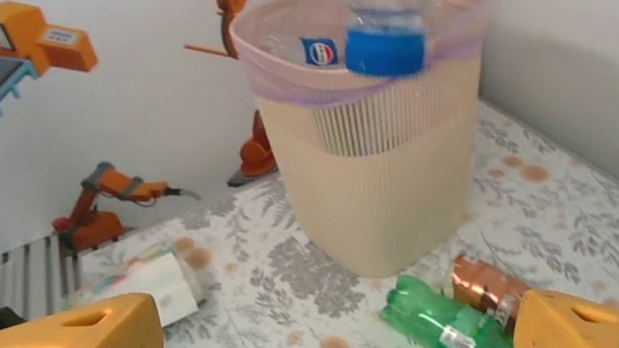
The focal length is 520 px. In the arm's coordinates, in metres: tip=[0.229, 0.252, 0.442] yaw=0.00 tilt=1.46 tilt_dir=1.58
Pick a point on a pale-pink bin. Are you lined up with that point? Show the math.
Pale-pink bin: pixel (374, 162)
Going straight down, the gripper lands: below the picture
Error right in the picture ≈ 0.013 m
Error up in the picture ≈ 0.370 m
Picture right, in the arm's axes = (cos(yaw), sin(yaw)) = (cos(0.00), sin(0.00)) = (1.000, 0.000)
Picture up, in the arm's axes = (-sin(yaw), cos(yaw)) = (0.000, 1.000)
Move = error right × picture right + error up × picture up = 0.013 × (1.000, 0.000) + 0.370 × (0.000, 1.000) = (0.013, 0.370) m
Target = tip + move = (0.229, 0.252) + (0.013, 0.370) = (0.242, 0.622) m
Length of the move = √(0.013² + 0.370²) = 0.370 m
Lined up (within 0.02 m)? 0.370 ≥ 0.02, so no
